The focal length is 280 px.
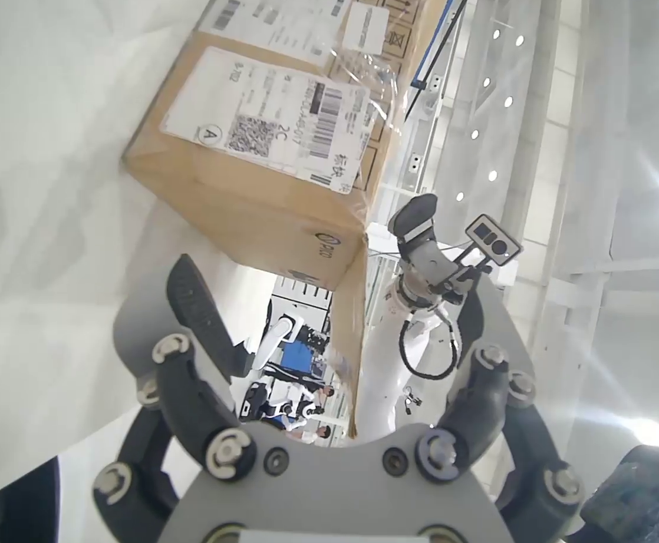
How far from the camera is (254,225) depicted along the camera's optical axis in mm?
216

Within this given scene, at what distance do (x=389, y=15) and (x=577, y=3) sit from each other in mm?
7888

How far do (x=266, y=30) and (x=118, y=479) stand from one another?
25.5 centimetres

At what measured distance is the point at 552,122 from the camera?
465.0 cm

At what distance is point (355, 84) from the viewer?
18.7 centimetres

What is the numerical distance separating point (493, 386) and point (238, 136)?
0.185m

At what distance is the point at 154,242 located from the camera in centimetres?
23.3

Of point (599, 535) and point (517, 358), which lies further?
point (599, 535)

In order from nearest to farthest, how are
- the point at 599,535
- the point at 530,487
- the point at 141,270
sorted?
1. the point at 530,487
2. the point at 141,270
3. the point at 599,535

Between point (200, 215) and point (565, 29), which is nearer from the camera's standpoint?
point (200, 215)

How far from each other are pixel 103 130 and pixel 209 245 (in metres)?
0.186

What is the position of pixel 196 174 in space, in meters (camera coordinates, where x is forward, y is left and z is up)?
(0.170, 0.081, 0.060)

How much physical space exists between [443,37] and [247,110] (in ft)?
9.459

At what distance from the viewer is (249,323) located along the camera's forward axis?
0.669m

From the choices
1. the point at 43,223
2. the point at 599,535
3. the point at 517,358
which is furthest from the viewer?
the point at 599,535

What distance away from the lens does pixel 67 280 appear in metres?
0.163

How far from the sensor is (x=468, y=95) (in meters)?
6.033

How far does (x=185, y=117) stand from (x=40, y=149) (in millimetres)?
78

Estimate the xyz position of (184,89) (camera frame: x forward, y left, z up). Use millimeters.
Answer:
(180, 96, 120)

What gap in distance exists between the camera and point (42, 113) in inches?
4.77

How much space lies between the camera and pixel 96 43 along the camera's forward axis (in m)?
0.133

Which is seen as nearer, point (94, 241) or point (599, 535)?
point (94, 241)

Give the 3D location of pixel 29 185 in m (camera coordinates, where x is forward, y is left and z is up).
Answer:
(0.126, 0.141, 0.040)
